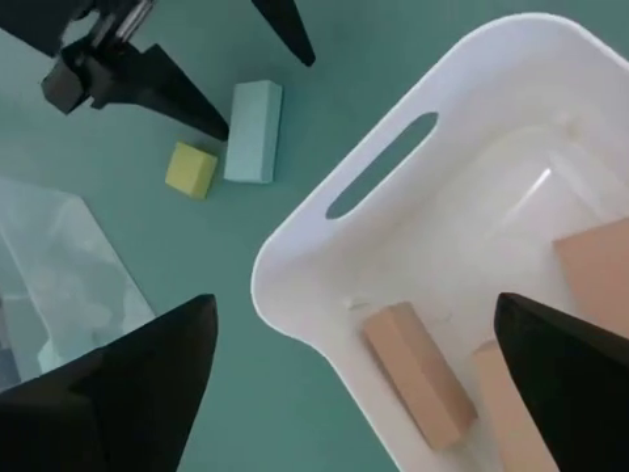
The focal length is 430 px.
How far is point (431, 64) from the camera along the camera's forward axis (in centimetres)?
21.3

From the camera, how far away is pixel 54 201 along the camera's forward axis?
336 mm

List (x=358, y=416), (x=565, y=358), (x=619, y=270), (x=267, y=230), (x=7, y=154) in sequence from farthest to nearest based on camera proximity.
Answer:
(x=7, y=154) > (x=267, y=230) > (x=358, y=416) > (x=619, y=270) > (x=565, y=358)

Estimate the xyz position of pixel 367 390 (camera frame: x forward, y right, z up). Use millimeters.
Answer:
(171, 21, -62)

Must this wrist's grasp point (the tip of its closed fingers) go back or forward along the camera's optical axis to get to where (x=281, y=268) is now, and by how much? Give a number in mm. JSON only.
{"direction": "forward", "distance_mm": 59}

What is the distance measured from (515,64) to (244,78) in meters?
0.187

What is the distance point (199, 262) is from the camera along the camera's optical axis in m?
0.291

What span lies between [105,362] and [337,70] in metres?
0.214

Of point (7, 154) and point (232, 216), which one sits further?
point (7, 154)

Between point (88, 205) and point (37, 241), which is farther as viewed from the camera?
point (88, 205)

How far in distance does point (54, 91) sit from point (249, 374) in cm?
20.1

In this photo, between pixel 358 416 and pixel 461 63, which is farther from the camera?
pixel 358 416

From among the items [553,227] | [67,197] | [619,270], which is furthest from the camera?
[67,197]

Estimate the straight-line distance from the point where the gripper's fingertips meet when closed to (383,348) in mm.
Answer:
88

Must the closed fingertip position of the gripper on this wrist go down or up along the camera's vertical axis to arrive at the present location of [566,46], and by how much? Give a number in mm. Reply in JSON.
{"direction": "up", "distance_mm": 72}

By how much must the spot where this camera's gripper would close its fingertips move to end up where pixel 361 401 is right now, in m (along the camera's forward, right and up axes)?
(0.054, 0.008, -0.045)

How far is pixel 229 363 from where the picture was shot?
27.2 cm

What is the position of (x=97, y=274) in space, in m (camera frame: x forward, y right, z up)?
(0.297, -0.153, -0.027)

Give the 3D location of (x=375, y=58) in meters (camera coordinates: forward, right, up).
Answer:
(0.229, 0.033, 0.096)

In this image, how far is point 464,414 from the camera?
0.181m

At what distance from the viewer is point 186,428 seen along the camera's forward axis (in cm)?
8.8

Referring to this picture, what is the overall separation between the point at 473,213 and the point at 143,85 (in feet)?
0.641

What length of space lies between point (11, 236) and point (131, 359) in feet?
0.875

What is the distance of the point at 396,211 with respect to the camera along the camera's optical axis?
19.3 centimetres

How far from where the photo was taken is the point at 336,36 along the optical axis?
0.243 meters

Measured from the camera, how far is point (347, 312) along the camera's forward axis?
0.199 metres

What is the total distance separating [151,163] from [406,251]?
0.215 meters
